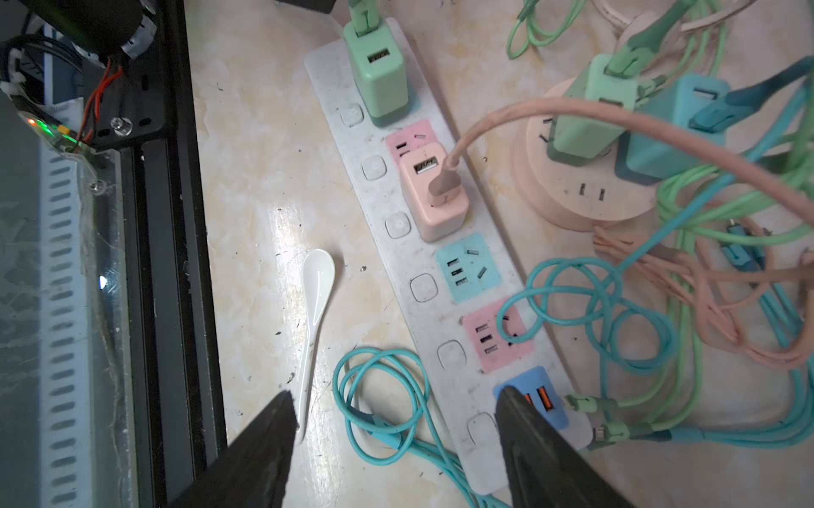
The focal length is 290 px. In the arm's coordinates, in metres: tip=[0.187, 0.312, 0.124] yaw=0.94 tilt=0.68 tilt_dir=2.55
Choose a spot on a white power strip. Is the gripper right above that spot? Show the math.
White power strip: pixel (464, 383)
Spot straight below the gripper: (397, 353)
Error right in the picture ~ 0.042 m
Error up in the picture ~ -0.013 m
Picture right, in the arm's axes = (cos(yaw), sin(yaw)) = (cos(0.94), sin(0.94)) = (0.590, 0.808)
Picture up, in the arm's axes = (-sin(yaw), cos(yaw)) = (-0.808, 0.590)
Move = error right * picture right + error up * picture up = 0.042 * (0.590, 0.808) + (-0.013) * (-0.808, 0.590) = (0.035, 0.026) m
Target = tip + move = (0.187, 0.312) + (0.035, 0.026) = (0.222, 0.338) m
Length of the move = sqrt(0.035**2 + 0.026**2) = 0.044 m
Lined up (within 0.02 m)? 0.044 >= 0.02, so no
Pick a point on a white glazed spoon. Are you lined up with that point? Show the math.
White glazed spoon: pixel (318, 267)
Spot straight below the gripper: (397, 353)
Error right in the picture ~ -0.056 m
Error up in the picture ~ 0.057 m
Picture right, in the arm's axes = (cos(yaw), sin(yaw)) = (cos(0.94), sin(0.94)) = (0.590, 0.808)
Picture up, in the arm's axes = (-sin(yaw), cos(yaw)) = (-0.808, 0.590)
Move = error right * picture right + error up * picture up = -0.056 * (0.590, 0.808) + 0.057 * (-0.808, 0.590) = (-0.079, -0.012) m
Target = tip + move = (0.187, 0.312) + (-0.079, -0.012) = (0.108, 0.300) m
Length of the move = sqrt((-0.079)**2 + (-0.012)**2) = 0.080 m
Lined up (within 0.02 m)? 0.080 >= 0.02, so no
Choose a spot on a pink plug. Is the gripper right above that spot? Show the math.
Pink plug: pixel (439, 221)
Spot straight below the gripper: (397, 353)
Error right in the picture ~ 0.024 m
Error up in the picture ~ 0.069 m
Picture right, in the arm's axes = (cos(yaw), sin(yaw)) = (cos(0.94), sin(0.94)) = (0.590, 0.808)
Picture up, in the arm's axes = (-sin(yaw), cos(yaw)) = (-0.808, 0.590)
Move = error right * picture right + error up * picture up = 0.024 * (0.590, 0.808) + 0.069 * (-0.808, 0.590) = (-0.042, 0.060) m
Target = tip + move = (0.187, 0.312) + (-0.042, 0.060) = (0.145, 0.372) m
Length of the move = sqrt((-0.042)**2 + 0.060**2) = 0.073 m
Lined up (within 0.02 m)? 0.073 >= 0.02, so no
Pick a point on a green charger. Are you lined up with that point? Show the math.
Green charger: pixel (377, 59)
Spot straight below the gripper: (397, 353)
Error right in the picture ~ -0.008 m
Error up in the picture ~ 0.160 m
Picture right, in the arm's axes = (cos(yaw), sin(yaw)) = (cos(0.94), sin(0.94)) = (0.590, 0.808)
Picture up, in the arm's axes = (-sin(yaw), cos(yaw)) = (-0.808, 0.590)
Move = error right * picture right + error up * picture up = -0.008 * (0.590, 0.808) + 0.160 * (-0.808, 0.590) = (-0.134, 0.088) m
Target = tip + move = (0.187, 0.312) + (-0.134, 0.088) = (0.053, 0.400) m
Length of the move = sqrt((-0.134)**2 + 0.088**2) = 0.160 m
Lined up (within 0.02 m)? 0.160 >= 0.02, so no
